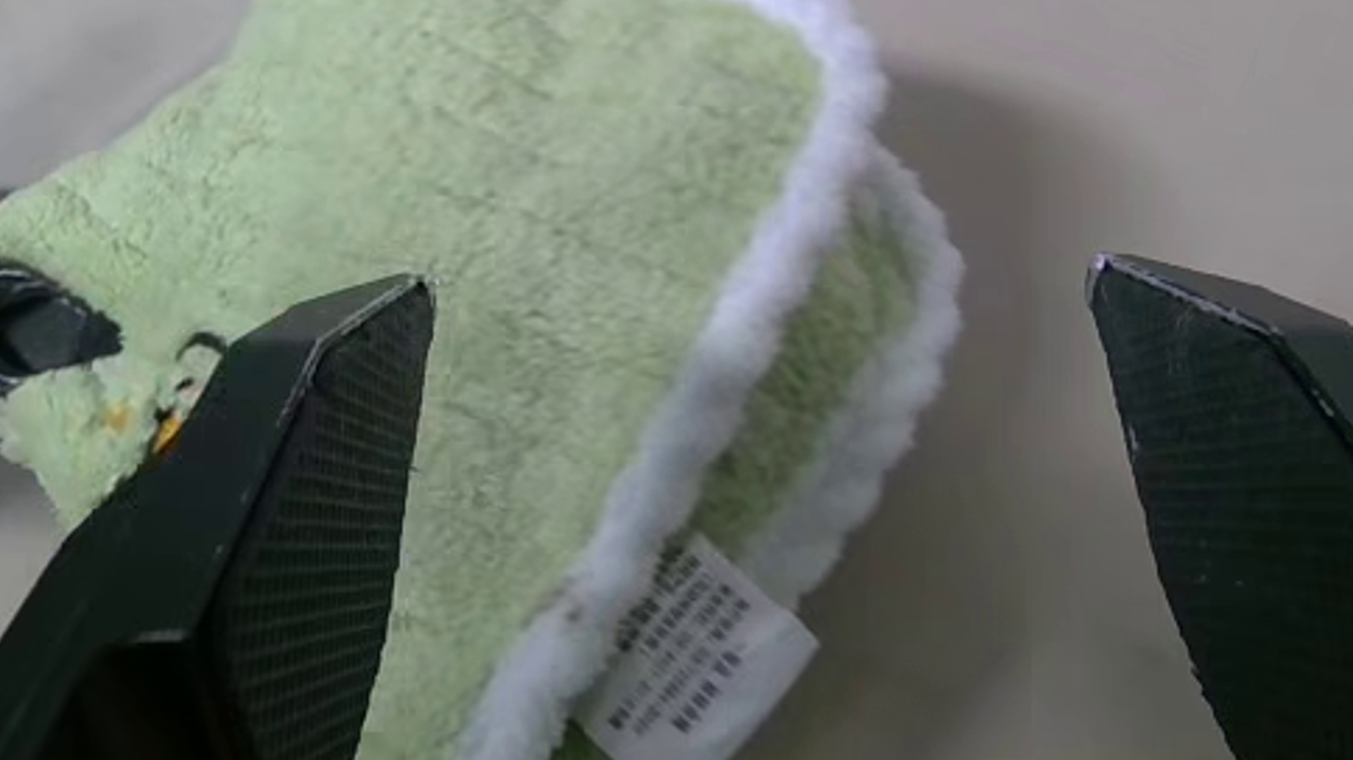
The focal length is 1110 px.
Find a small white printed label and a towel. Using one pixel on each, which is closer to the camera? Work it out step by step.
Small white printed label: pixel (714, 652), depth ≈ 11.9 cm
Towel: pixel (608, 135), depth ≈ 15.3 cm
Depths: 11.9 < 15.3
Closer: small white printed label
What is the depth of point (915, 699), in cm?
12.8
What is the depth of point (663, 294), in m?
0.132
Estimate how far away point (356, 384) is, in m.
0.082
